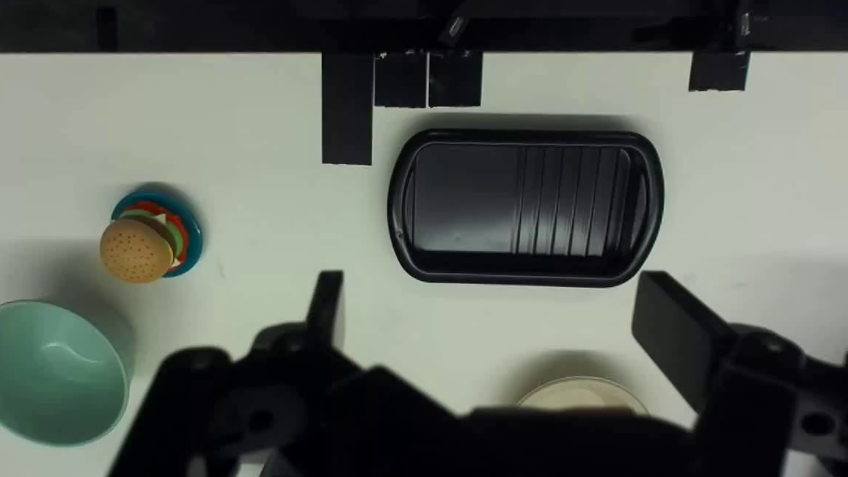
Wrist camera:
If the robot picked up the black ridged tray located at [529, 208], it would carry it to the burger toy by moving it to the left in the frame.
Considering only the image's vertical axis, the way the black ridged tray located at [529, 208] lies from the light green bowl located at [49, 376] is up.
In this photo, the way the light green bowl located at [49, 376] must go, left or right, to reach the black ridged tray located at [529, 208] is right.
